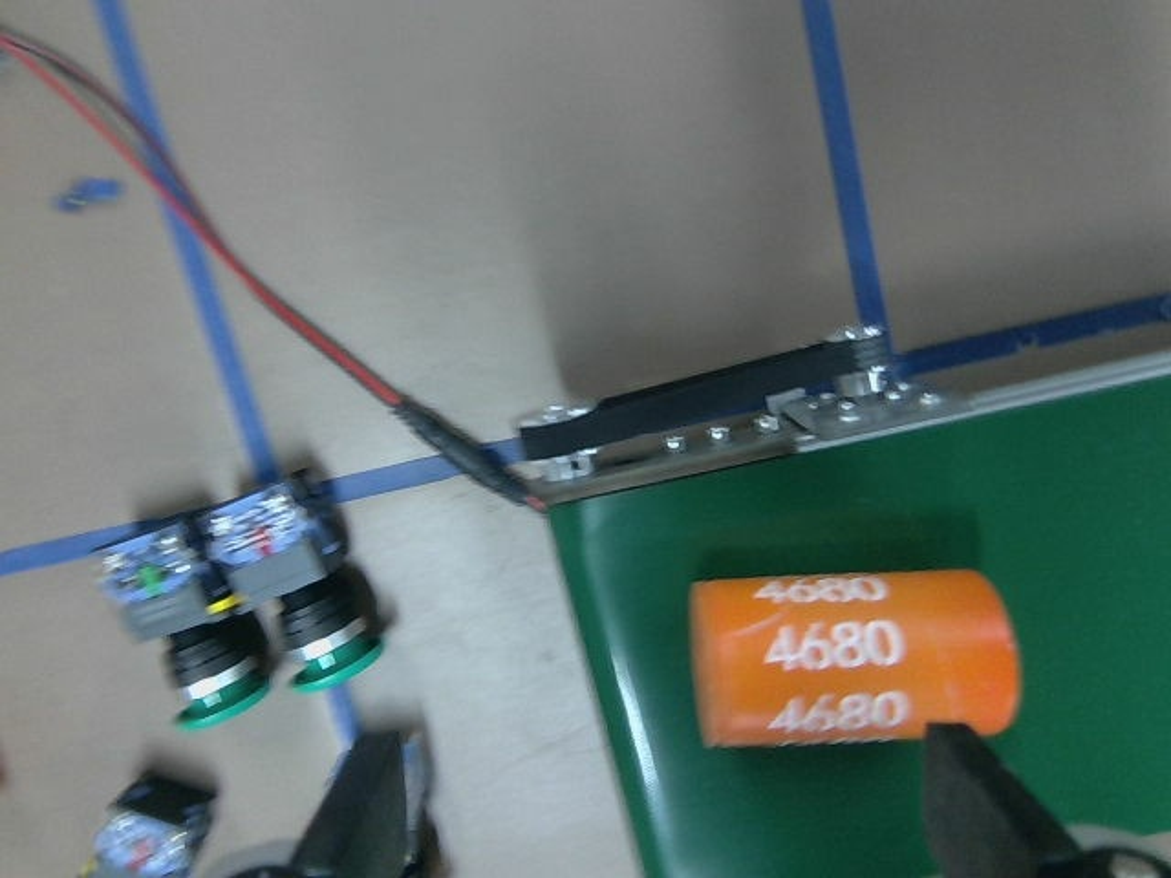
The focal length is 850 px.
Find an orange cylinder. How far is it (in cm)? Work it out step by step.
Position in the image: (851, 657)
Edge pixels: (694, 664), (1016, 651)
Apparent size = sqrt((1016 - 694)^2 + (664 - 651)^2) = 322 px
True size: about 8.9 cm
Depth = focal length * true size / apparent size = 850 * 8.9 / 322 = 23.5 cm
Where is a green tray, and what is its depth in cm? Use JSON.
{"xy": [1047, 498], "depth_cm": 25.5}
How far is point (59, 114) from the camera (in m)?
0.306
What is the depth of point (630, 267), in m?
0.313
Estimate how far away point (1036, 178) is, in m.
0.305
